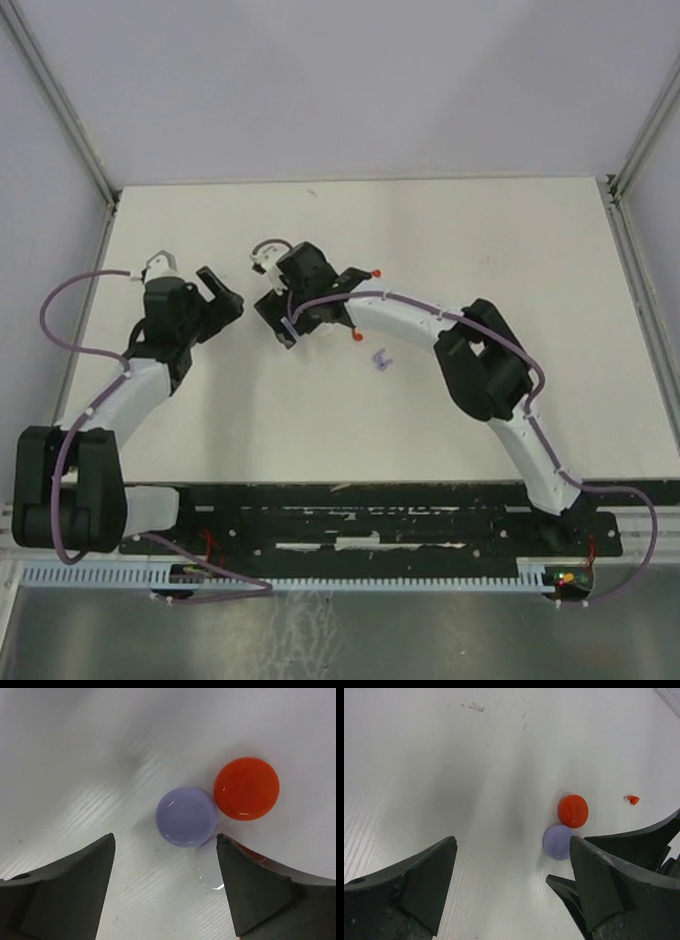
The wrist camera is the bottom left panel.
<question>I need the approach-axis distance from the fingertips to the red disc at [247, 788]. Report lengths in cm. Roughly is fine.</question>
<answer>About 3 cm.</answer>
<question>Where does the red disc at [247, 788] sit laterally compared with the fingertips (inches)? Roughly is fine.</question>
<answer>2 in right.</answer>
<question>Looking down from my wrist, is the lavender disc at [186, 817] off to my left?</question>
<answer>Nope.</answer>
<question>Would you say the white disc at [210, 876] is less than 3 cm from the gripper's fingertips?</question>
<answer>Nope.</answer>
